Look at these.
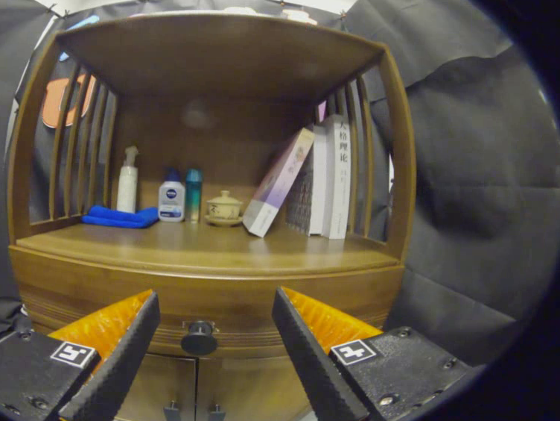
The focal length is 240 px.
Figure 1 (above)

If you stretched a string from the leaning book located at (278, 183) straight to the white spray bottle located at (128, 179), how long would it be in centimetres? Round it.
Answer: About 35 centimeters
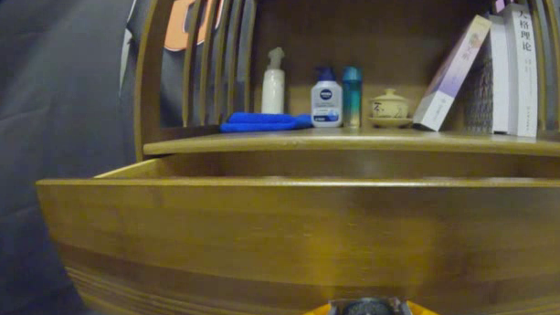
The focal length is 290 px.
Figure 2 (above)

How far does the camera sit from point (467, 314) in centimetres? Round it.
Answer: About 11 centimeters
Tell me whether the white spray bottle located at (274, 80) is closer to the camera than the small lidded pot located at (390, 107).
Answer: No
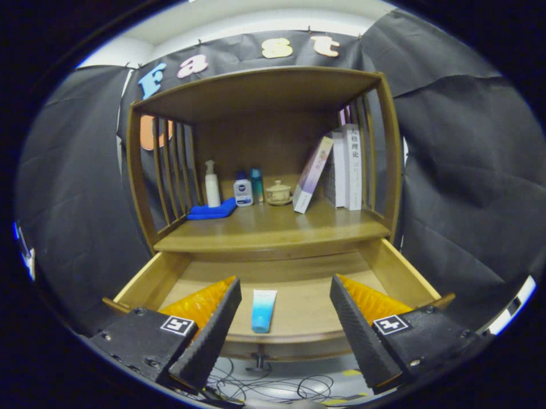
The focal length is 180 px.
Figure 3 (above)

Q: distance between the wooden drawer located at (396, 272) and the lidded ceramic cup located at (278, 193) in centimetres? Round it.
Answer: About 43 centimeters
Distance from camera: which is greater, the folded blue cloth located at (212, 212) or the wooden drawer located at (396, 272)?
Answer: The folded blue cloth
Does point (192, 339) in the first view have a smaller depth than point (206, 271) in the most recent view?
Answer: Yes
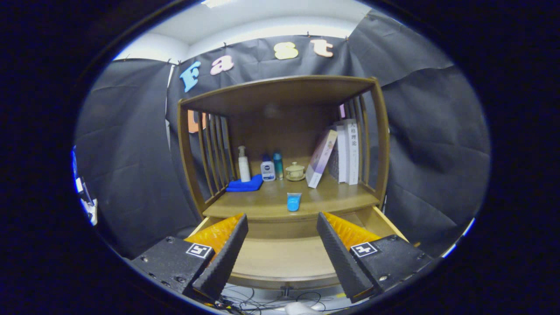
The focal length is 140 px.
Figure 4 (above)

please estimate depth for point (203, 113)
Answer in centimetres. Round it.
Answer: About 44 centimeters
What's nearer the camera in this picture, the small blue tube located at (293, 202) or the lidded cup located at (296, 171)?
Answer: The small blue tube
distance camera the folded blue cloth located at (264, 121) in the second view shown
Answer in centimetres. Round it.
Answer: About 51 centimeters
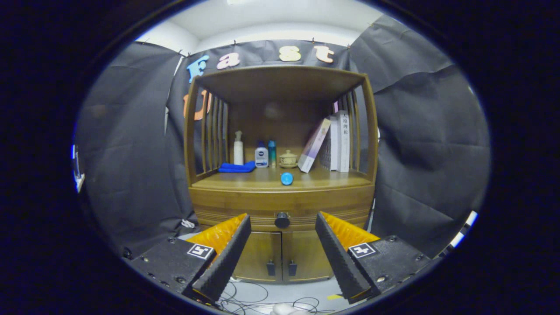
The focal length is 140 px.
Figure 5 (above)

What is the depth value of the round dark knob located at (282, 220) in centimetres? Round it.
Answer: About 31 centimeters
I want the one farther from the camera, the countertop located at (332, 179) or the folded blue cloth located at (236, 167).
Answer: The folded blue cloth
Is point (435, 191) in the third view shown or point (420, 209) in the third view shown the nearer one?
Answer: Point (435, 191) in the third view shown
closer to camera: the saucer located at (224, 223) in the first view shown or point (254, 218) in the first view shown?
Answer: Point (254, 218) in the first view shown
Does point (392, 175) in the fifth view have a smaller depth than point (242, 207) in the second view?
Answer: No
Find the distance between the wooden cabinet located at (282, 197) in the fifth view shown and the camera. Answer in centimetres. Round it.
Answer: About 34 centimeters
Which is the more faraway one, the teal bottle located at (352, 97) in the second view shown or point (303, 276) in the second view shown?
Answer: The teal bottle located at (352, 97) in the second view shown
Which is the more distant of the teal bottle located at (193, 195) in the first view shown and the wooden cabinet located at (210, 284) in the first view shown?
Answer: The teal bottle
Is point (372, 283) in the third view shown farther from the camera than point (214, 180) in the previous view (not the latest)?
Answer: No
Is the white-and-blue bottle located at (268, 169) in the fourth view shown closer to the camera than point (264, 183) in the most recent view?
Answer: No
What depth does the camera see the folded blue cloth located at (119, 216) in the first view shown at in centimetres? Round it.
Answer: About 39 centimeters
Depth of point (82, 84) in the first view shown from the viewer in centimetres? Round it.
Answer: About 29 centimeters
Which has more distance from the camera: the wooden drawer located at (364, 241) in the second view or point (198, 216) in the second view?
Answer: Point (198, 216) in the second view
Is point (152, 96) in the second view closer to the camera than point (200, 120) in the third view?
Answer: Yes
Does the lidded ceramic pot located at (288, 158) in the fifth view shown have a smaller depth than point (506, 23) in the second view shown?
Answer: No
